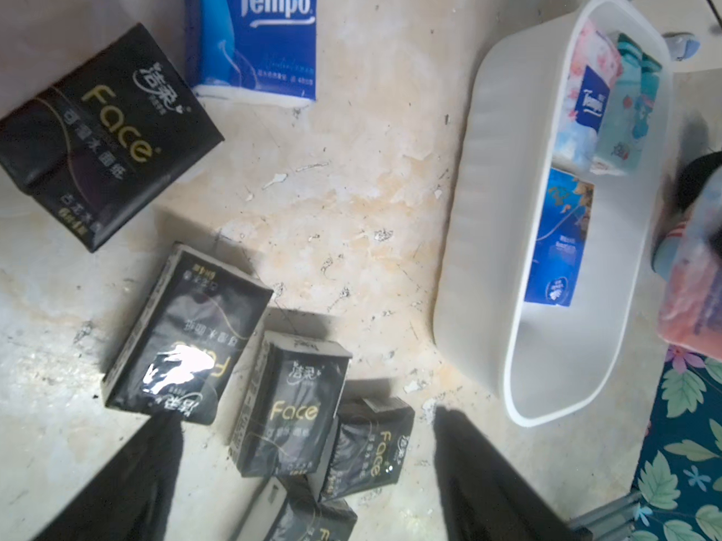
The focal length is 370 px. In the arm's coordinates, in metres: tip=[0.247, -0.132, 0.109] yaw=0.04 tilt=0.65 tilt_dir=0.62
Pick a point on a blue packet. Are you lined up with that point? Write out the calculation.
Blue packet: at (569, 194)
Spot straight below the gripper: (222, 327)
Gap right in the picture ≈ 0.199 m
Gap up in the picture ≈ 0.046 m
Picture right, in the arm's axes = (cos(yaw), sin(yaw)) = (cos(0.04), sin(0.04)) = (0.999, 0.040)
Picture up, in the arm's axes = (-sin(yaw), cos(yaw)) = (-0.040, 0.999)
Move = gap right × picture right + gap up × picture up = 0.199 × (0.999, 0.040) + 0.046 × (-0.040, 0.999) = (0.197, 0.054) m
New position = tip + move = (0.247, -0.132) + (0.197, 0.054) = (0.444, -0.078) m
Length of the move = √(0.197² + 0.054²) = 0.204 m
Lined up (within 0.02 m)? 0.204 ≥ 0.02, so no
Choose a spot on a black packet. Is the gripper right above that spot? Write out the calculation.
Black packet: at (100, 141)
Spot straight below the gripper: (222, 327)
Gap right in the picture ≈ -0.039 m
Gap up in the picture ≈ 0.071 m
Picture right, in the arm's axes = (cos(yaw), sin(yaw)) = (cos(0.04), sin(0.04)) = (0.999, 0.040)
Picture up, in the arm's axes = (-sin(yaw), cos(yaw)) = (-0.040, 0.999)
Move = gap right × picture right + gap up × picture up = -0.039 × (0.999, 0.040) + 0.071 × (-0.040, 0.999) = (-0.042, 0.069) m
New position = tip + move = (0.247, -0.132) + (-0.042, 0.069) = (0.205, -0.063) m
Length of the move = √((-0.042)² + 0.069²) = 0.081 m
Lined up (within 0.02 m)? 0.081 ≥ 0.02, so no
